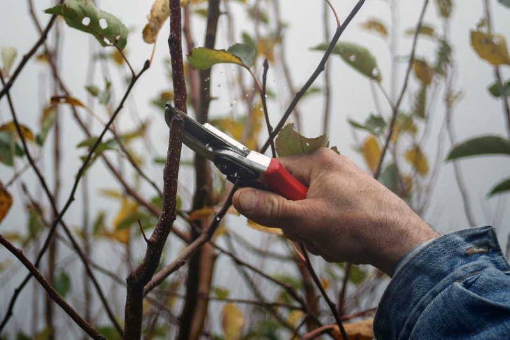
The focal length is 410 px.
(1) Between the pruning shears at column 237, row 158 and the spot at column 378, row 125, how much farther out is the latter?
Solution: about 11.6 cm
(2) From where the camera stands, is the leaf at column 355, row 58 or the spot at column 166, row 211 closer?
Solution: the spot at column 166, row 211
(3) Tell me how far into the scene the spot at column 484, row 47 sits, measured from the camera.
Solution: about 42.2 cm
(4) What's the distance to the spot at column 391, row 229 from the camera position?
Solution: about 34.4 cm
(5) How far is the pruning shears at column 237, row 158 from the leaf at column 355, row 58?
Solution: about 16.5 cm
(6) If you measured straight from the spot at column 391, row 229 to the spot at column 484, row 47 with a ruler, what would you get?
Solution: about 22.9 cm
